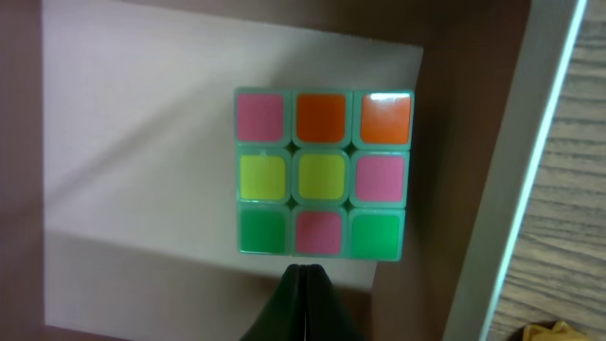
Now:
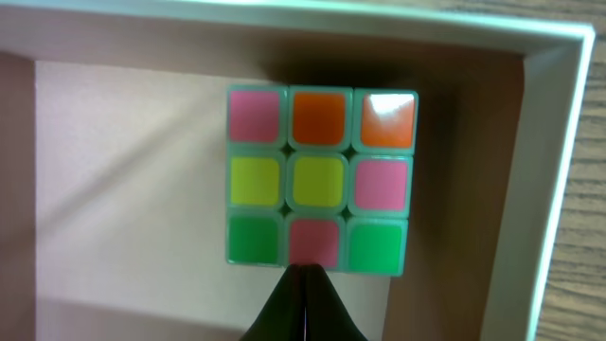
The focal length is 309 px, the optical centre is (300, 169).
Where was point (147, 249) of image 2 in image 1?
[151, 189]
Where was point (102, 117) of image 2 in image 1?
[110, 56]
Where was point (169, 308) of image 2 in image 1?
[171, 247]
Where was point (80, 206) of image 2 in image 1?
[86, 144]
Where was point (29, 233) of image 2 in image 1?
[37, 168]
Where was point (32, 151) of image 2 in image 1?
[40, 86]
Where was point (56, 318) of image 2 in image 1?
[63, 252]
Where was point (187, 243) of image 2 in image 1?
[191, 185]
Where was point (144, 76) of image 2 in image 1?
[152, 15]
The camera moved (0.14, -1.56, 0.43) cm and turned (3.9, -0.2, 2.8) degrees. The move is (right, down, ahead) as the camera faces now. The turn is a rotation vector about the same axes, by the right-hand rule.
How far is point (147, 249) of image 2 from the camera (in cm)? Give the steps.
Match in image 1: (151, 189)
Lens distortion: small
Corrected for the turn = (151, 189) rotated by (-3.9, 0.2, -2.8) degrees = (153, 217)
Disparity in y = 217 - 249 = -32 px
Pixels from centre = 217 - 169 = 48 px
Depth = (focal length · move down - pixels from centre · move ahead) / disparity = (309 · (-1.56) - 48 · 0.43) / (-32) = (-482.04 - 20.64) / (-32) = -502.68 / (-32) = 15.7 cm
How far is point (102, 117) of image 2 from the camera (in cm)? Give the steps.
Match in image 1: (110, 56)
Lens distortion: small
Corrected for the turn = (110, 56) rotated by (-3.9, 0.2, -2.8) degrees = (111, 89)
Disparity in y = 89 - 117 = -28 px
Pixels from centre = 89 - 169 = -80 px
Depth = (focal length · move down - pixels from centre · move ahead) / disparity = (309 · (-1.56) - (-80) · 0.43) / (-28) = (-482.04 - (-34.4)) / (-28) = -447.64 / (-28) = 16.0 cm
